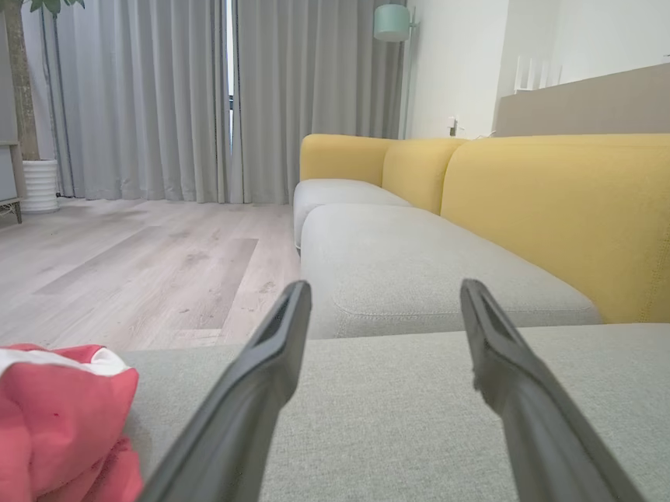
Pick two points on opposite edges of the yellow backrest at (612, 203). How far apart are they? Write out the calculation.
Physical span ≈ 40.9 cm
Endpoints: (601, 315), (619, 135)
Apparent span = √((619 - 601)² + (315 - 135)²) = 181 px
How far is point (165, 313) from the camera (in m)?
1.285
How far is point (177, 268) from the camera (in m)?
1.708
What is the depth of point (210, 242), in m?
2.144
